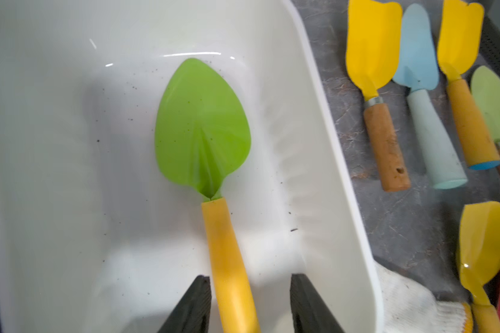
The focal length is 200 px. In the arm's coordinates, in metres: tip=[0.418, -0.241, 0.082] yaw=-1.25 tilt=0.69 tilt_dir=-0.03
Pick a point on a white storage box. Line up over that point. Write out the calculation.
White storage box: at (293, 155)
Going straight down, the gripper lands at: (231, 265)
Gap right in the image: about 0.046 m
Gap up in the image: about 0.073 m
Image right, in the arm's axes = (cos(yaw), sin(yaw)) = (cos(-1.25), sin(-1.25)) = (0.315, -0.949)
Image up, in the arm's axes = (-sin(yaw), cos(yaw)) = (0.949, 0.315)
Move = gap right * image right + gap up * image up = 0.046 * (0.315, -0.949) + 0.073 * (0.949, 0.315) = (0.084, -0.021) m
Target = tip + move = (0.418, -0.241) + (0.084, -0.021) = (0.502, -0.262) m
Length of the move = sqrt(0.084^2 + (-0.021)^2) = 0.087 m
Lined up before moving (within 0.02 m)? 0.087 >= 0.02, so no
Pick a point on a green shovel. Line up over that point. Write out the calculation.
Green shovel: at (204, 124)
Going straight down, the gripper lands at: (231, 265)
Gap right in the image: about -0.021 m
Gap up in the image: about 0.088 m
Image right, in the arm's axes = (cos(yaw), sin(yaw)) = (cos(-1.25), sin(-1.25)) = (0.315, -0.949)
Image up, in the arm's axes = (-sin(yaw), cos(yaw)) = (0.949, 0.315)
Move = gap right * image right + gap up * image up = -0.021 * (0.315, -0.949) + 0.088 * (0.949, 0.315) = (0.077, 0.048) m
Target = tip + move = (0.418, -0.241) + (0.077, 0.048) = (0.495, -0.193) m
Length of the move = sqrt(0.077^2 + 0.048^2) = 0.091 m
Lined up before moving (within 0.02 m)? 0.091 >= 0.02, so no
